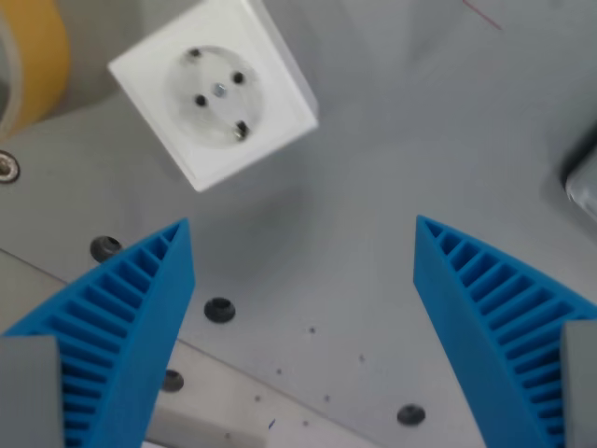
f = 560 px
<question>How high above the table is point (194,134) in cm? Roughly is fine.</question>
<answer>5 cm</answer>
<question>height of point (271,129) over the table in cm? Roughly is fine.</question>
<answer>5 cm</answer>
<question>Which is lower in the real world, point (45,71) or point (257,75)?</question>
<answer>Point (45,71)</answer>
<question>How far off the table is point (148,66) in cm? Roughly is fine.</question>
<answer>5 cm</answer>
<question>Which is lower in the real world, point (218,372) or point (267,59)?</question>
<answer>Point (218,372)</answer>
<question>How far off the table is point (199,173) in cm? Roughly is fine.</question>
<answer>5 cm</answer>
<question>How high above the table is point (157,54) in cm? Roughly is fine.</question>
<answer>5 cm</answer>
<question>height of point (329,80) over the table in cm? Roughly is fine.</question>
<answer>0 cm</answer>
